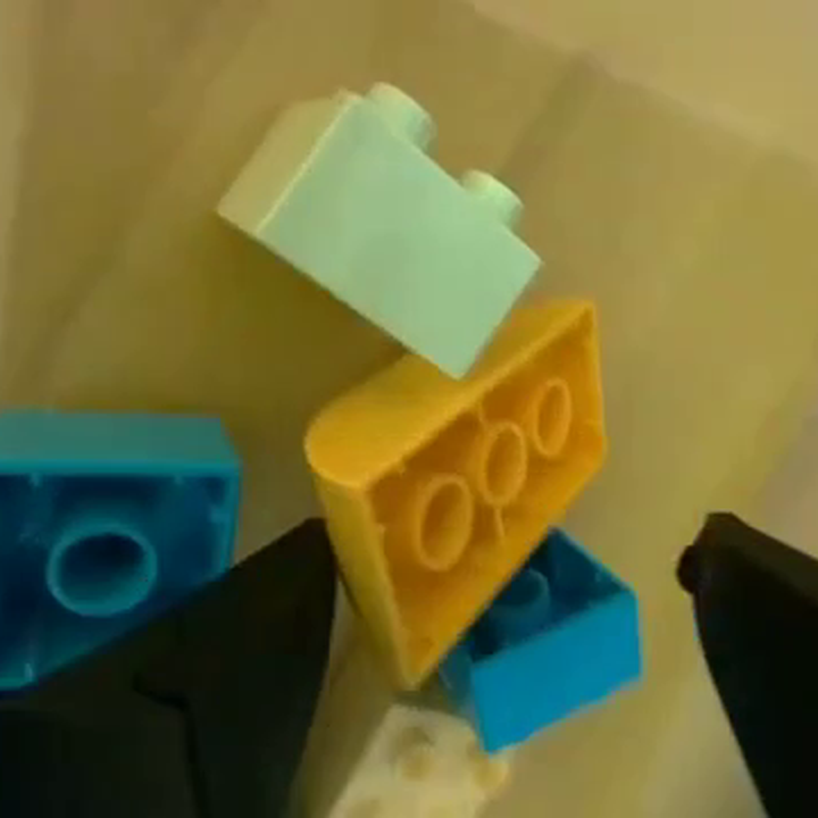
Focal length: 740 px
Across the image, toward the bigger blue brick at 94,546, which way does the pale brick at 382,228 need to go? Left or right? left
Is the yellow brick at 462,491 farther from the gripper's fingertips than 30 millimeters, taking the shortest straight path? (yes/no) no
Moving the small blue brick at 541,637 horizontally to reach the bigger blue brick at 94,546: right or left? left
